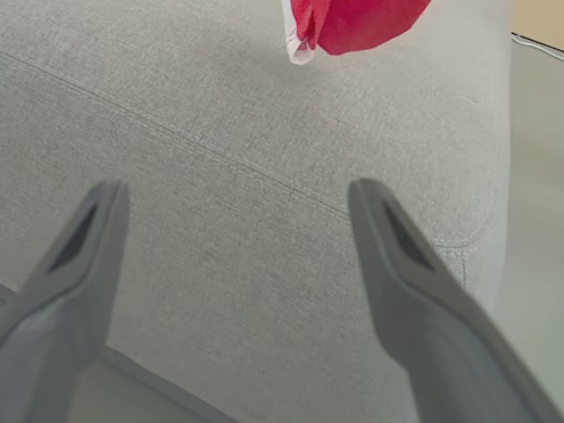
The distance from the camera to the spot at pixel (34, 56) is 0.394 m.
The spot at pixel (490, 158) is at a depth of 0.466 m.
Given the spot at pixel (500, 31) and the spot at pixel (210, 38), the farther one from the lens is the spot at pixel (500, 31).
